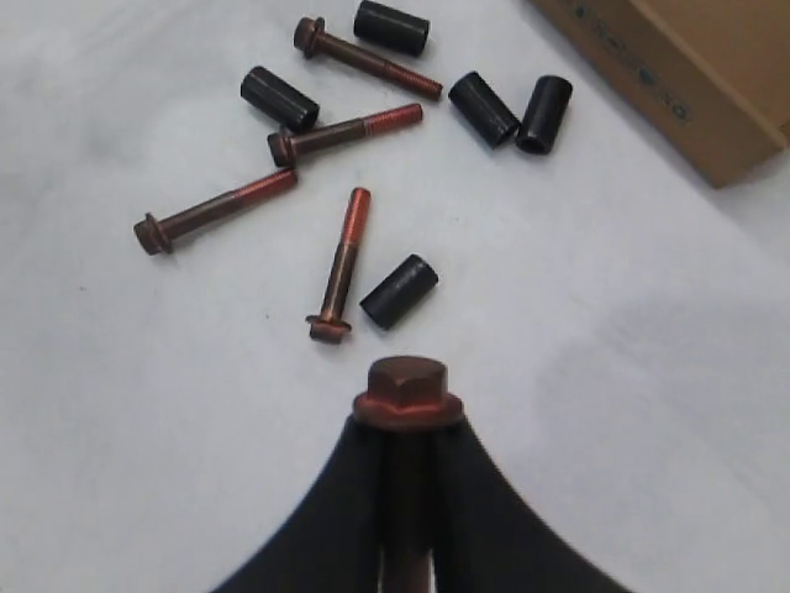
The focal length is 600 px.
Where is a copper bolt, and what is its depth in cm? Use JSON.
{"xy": [289, 148], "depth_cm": 23.2}
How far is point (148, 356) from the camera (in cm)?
24.3
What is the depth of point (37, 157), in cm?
24.5
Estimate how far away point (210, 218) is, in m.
0.233
